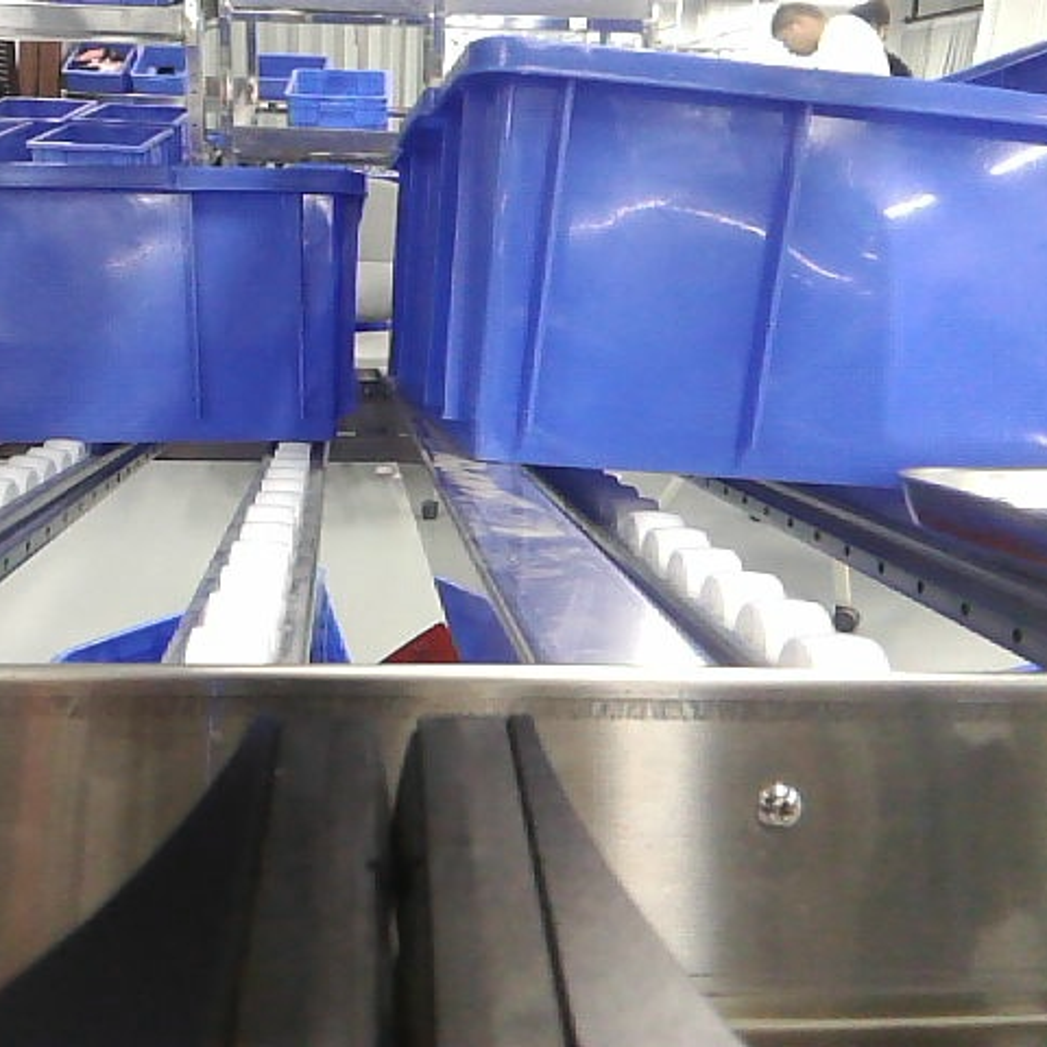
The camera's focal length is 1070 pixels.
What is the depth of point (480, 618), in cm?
32.6
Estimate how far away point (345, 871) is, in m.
0.081
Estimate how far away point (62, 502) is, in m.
0.590
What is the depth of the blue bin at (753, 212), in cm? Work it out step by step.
Real span ≈ 17.2 cm
Opposite edges: (737, 474), (763, 69)
Span in pixels = √((763 − 737)² + (474 − 69)²) = 406 px
Depth = focal length × real span ÷ span in pixels = 1070 × 17.2 ÷ 406 = 45.3 cm
